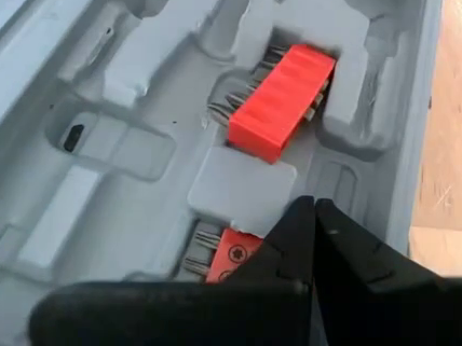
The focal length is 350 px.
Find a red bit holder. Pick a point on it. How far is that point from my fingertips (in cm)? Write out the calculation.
Where the fingertips would meet: at (316, 216), depth: about 11.0 cm
Red bit holder: at (267, 118), depth: about 10.7 cm
Ahead = object depth - fingertip depth = 10.7 - 11.0 = -0.3 cm
Right of the fingertips: about -1.5 cm
Down from the fingertips: about -3.0 cm
Distance = sqrt(ahead^2 + right^2 + down^2) = sqrt((-0.3)^2 + (-1.5)^2 + (-3.0)^2) = 3.4 cm
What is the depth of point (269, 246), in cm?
7.1
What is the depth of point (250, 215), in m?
0.103
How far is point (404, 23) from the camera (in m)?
0.145
